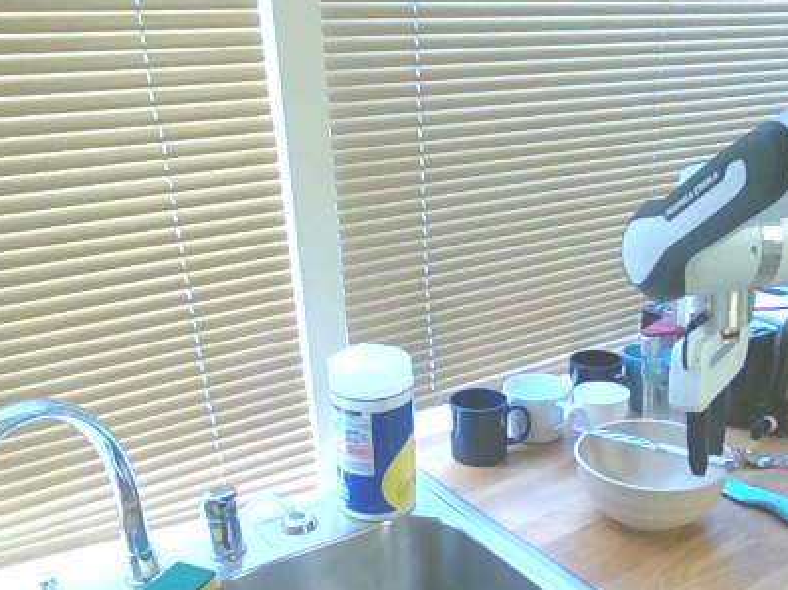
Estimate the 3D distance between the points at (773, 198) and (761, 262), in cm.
15.9
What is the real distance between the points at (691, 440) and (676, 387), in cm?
9.1
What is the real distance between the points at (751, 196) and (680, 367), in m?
0.258
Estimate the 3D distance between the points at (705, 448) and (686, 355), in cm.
13.2
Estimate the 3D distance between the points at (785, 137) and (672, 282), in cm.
18.7
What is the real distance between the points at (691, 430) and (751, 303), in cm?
15.2
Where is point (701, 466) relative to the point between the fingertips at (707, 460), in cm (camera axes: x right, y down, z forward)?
-2.3, 0.4, -4.1
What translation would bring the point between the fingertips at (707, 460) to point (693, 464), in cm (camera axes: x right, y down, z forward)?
-3.0, 0.2, -3.6
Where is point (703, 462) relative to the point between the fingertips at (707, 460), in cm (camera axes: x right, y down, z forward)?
-2.2, -0.1, -4.5
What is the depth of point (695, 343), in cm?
81.6
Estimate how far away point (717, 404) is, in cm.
94.4
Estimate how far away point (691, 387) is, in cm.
81.9
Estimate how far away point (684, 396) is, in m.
0.826
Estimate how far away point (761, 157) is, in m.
0.578
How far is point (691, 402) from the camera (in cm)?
82.3
